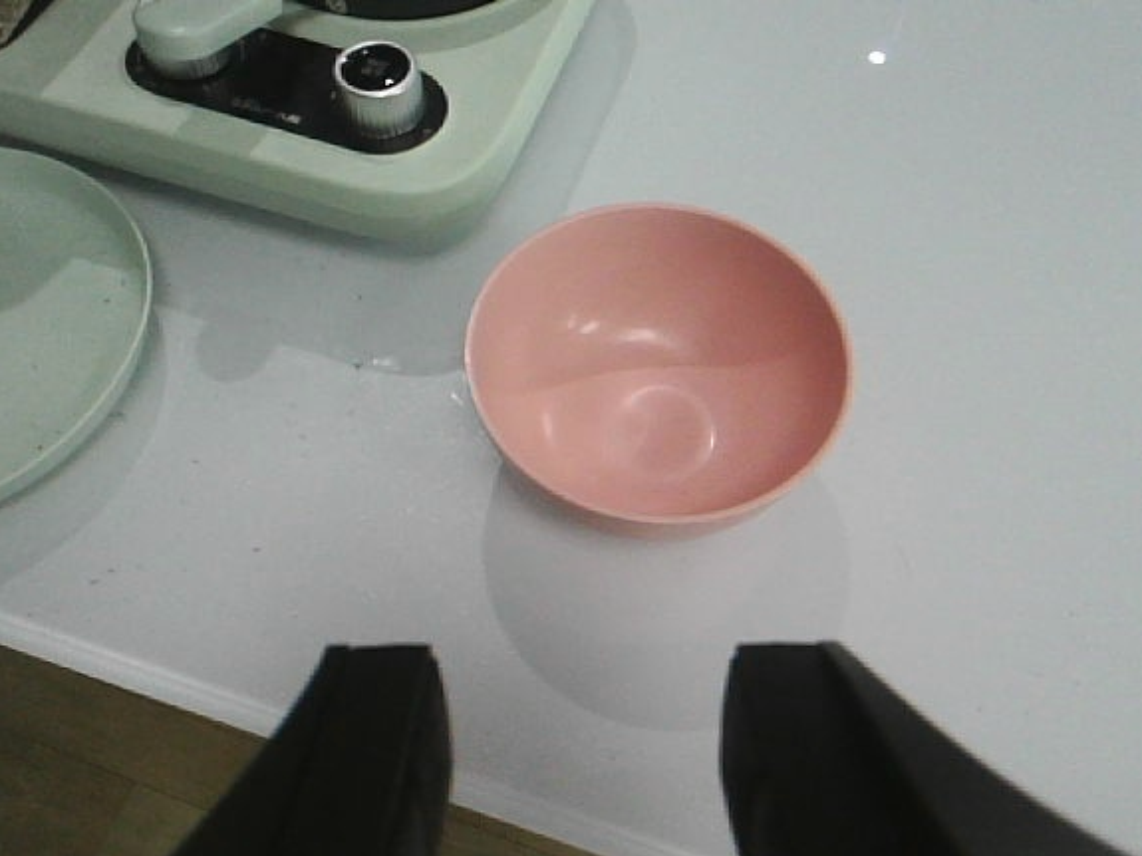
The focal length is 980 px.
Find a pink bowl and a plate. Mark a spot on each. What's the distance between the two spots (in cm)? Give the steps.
Pink bowl: pixel (658, 356), depth ≈ 39.4 cm
Plate: pixel (40, 259), depth ≈ 41.7 cm
Difference across the image ≈ 26.3 cm
Depth difference = 41.7 − 39.4 = 2.3 cm
Total distance = √(difference across the image² + depth difference²) = √(26.3² + 2.3²) = 26.4 cm
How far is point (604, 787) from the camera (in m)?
0.32
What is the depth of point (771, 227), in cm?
44.9
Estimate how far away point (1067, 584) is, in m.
0.36
